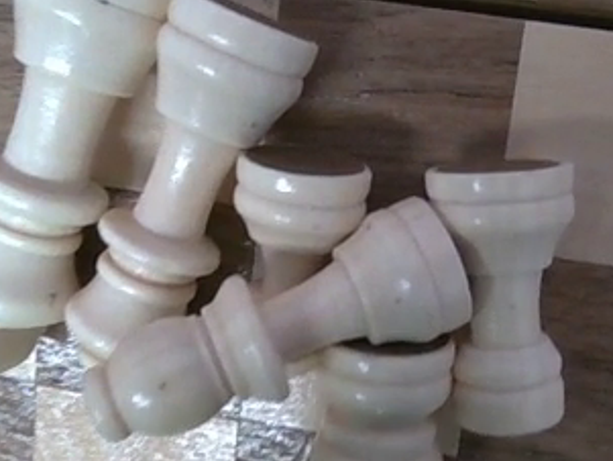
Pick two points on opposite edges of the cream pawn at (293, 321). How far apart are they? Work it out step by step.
Physical size ≈ 4.3 cm
Edges: (87, 407), (456, 254)
Size in the image = sqrt((456 - 87)^2 + (407 - 254)^2) = 399 px
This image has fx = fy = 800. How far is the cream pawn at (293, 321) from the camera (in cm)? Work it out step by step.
Depth = focal length * physical size / size in the image = 800 * 4.3 / 399 = 8.6 cm
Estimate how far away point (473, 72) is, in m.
0.098
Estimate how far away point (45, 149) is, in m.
0.094
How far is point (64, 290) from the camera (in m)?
0.101
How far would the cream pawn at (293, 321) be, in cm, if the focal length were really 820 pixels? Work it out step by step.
Depth = focal length * physical size / size in the image = 820 * 4.3 / 399 = 8.8 cm
